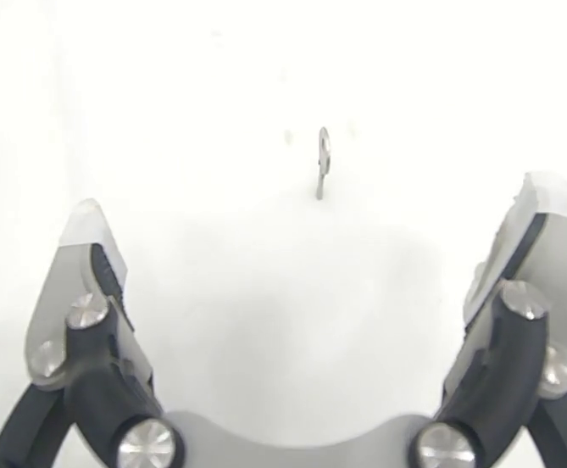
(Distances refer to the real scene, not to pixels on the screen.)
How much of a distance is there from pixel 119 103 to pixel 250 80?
63 mm

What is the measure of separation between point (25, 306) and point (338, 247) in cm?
13.5

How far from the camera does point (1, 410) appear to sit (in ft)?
0.539

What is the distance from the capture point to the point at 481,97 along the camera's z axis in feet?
0.631

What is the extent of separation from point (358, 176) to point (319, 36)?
7.5 cm

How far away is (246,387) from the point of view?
0.169 m

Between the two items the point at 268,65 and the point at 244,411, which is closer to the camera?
the point at 244,411

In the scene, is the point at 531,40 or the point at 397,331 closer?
the point at 397,331

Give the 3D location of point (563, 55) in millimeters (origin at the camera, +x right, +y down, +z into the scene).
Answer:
(148, -92, 199)

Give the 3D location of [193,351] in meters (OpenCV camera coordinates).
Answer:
(-0.036, 0.048, 0.170)

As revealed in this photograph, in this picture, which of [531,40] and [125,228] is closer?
[125,228]

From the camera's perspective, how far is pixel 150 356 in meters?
0.169

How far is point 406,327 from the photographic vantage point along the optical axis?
0.175 meters

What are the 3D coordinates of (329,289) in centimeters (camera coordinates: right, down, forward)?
(2.0, 2.4, 17.6)

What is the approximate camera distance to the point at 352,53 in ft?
0.629

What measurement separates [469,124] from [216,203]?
0.126 metres

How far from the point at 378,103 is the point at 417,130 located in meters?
0.022

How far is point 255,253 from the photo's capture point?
176 mm

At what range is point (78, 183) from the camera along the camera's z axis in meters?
0.177

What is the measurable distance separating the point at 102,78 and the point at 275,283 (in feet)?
0.416

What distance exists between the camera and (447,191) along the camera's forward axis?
18.4 centimetres
